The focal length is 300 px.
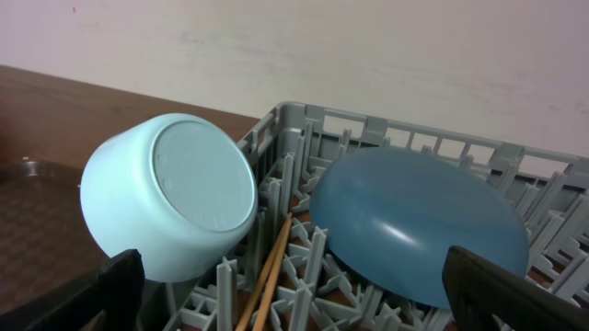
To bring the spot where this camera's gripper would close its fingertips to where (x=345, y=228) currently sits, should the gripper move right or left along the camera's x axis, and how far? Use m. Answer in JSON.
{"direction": "right", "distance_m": 0.043}

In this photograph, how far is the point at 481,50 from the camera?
48.9 centimetres

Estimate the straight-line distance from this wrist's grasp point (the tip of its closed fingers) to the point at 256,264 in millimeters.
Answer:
181

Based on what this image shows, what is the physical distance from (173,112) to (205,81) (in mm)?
97

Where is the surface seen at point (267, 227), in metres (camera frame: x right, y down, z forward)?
(-0.025, 0.066, 0.308)

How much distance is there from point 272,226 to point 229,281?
0.116m

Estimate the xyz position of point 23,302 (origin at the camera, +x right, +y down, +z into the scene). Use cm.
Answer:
(-22.1, 11.5, 24.5)

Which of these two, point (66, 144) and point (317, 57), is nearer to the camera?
point (66, 144)

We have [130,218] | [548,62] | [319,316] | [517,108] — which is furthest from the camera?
[517,108]

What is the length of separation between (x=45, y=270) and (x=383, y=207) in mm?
307

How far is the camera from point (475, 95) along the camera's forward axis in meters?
0.520

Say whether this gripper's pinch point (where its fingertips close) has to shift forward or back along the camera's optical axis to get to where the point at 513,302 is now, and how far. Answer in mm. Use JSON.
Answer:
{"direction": "back", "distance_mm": 30}

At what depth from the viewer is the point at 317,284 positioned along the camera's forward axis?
25.8 centimetres

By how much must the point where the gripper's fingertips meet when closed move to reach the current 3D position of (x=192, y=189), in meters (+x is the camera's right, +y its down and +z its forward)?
(-0.061, -0.019, 0.089)

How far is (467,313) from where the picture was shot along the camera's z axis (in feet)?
0.266

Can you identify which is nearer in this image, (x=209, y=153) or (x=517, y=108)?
(x=209, y=153)

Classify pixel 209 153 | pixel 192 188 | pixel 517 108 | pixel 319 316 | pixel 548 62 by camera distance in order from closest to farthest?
pixel 192 188 → pixel 209 153 → pixel 319 316 → pixel 548 62 → pixel 517 108

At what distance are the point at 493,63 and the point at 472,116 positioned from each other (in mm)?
92

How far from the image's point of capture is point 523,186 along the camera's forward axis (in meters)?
0.418

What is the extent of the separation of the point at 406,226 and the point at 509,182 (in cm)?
29.2

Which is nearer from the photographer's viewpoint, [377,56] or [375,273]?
[375,273]

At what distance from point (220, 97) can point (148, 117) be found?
153 mm

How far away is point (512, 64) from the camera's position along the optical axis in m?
0.486

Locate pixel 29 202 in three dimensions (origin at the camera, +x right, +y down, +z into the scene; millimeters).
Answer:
(-307, 46, 347)

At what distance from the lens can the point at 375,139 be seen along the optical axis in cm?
45.5

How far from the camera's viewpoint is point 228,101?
0.657m

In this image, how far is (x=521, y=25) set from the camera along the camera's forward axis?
18.18 inches
